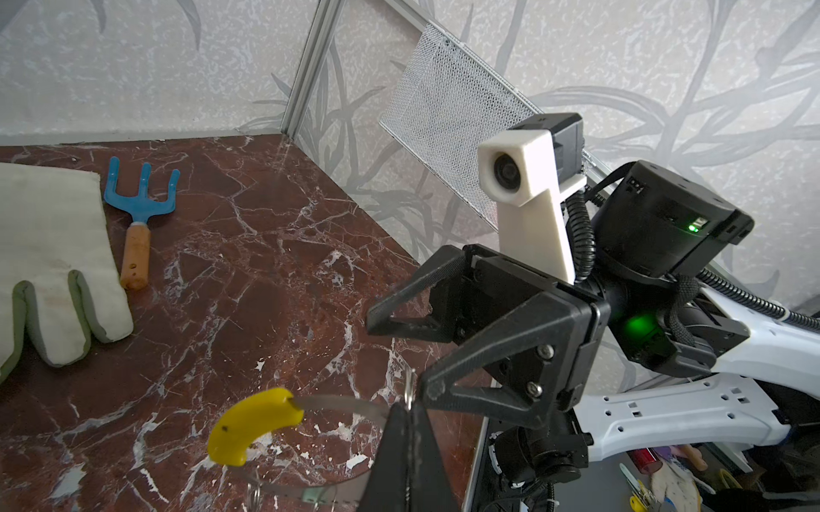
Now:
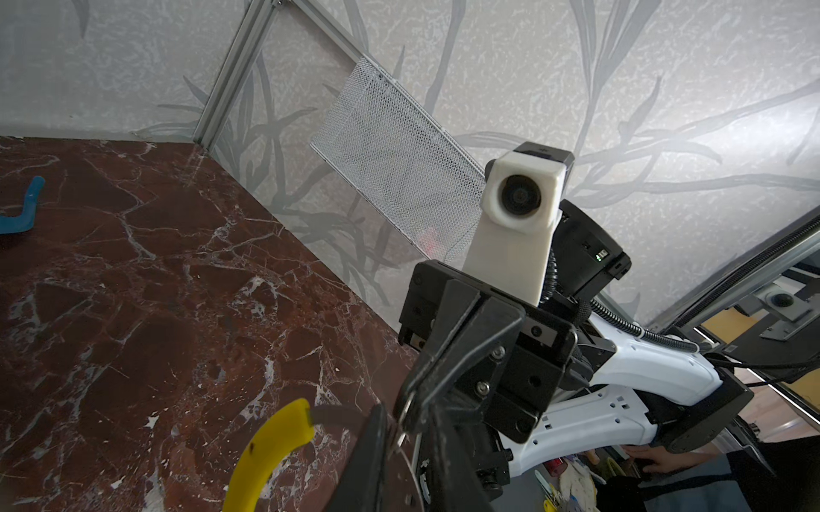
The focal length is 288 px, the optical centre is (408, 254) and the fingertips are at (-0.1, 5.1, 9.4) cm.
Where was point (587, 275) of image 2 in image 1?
[682, 249]
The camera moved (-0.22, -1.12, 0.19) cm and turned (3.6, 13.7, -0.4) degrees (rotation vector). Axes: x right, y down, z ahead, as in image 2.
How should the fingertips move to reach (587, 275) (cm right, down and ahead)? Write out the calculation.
Same point in image 1: (682, 249)
Lens distortion: small, but non-square pixels can throw off triangulation
Depth: about 21.7 cm
Right of the camera = (x - centre x) * depth / focal length = (587 - 408) * 21.7 / 288 = 13.5 cm
Down from the camera = (y - centre y) * depth / focal length = (275 - 254) * 21.7 / 288 = 1.6 cm
From the fingertips = (right, down, depth) - fingertips = (13.5, 1.6, 21.7) - (-0.1, 5.1, 9.4) = (13.6, -3.5, 12.3) cm
Between the fingers? no
